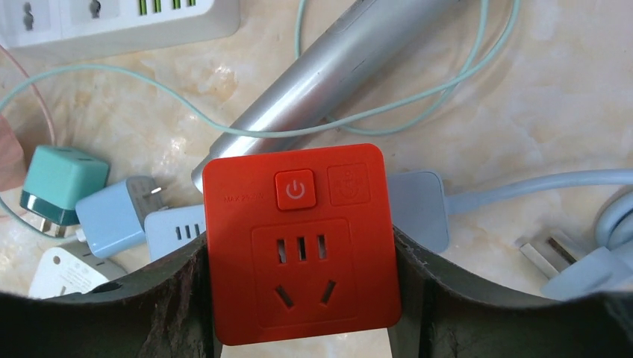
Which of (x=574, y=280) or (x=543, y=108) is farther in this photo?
(x=543, y=108)

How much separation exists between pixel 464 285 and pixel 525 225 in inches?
5.05

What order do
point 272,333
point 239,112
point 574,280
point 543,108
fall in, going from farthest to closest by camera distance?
1. point 239,112
2. point 543,108
3. point 574,280
4. point 272,333

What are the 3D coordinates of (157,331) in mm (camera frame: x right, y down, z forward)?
(-33, 32, 67)

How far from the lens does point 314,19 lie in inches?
7.66

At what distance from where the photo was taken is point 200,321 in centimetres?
9.2

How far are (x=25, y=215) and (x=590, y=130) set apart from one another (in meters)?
0.384

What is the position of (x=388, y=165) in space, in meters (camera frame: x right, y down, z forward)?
(0.042, -0.009, 0.191)

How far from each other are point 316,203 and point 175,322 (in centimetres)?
4.9

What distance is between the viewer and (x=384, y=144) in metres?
0.190

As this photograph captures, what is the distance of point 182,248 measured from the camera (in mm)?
106

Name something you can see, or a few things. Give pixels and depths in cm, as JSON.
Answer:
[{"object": "teal plug", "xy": [56, 179], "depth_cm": 20.8}, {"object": "light blue plug", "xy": [113, 215], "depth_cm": 20.0}]

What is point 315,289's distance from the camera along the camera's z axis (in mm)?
98

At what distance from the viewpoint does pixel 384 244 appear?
10.1 centimetres

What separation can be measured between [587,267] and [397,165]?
0.100m

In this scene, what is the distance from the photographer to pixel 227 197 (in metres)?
0.100

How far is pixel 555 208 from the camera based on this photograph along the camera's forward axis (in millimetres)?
174

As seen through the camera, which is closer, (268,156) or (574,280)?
(268,156)
